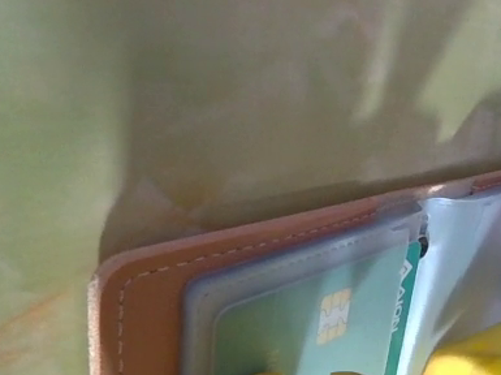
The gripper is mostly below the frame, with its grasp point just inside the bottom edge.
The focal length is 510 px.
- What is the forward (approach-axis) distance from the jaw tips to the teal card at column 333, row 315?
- 0.7cm
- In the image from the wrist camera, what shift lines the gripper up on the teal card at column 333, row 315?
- 0.5cm right, 0.6cm up
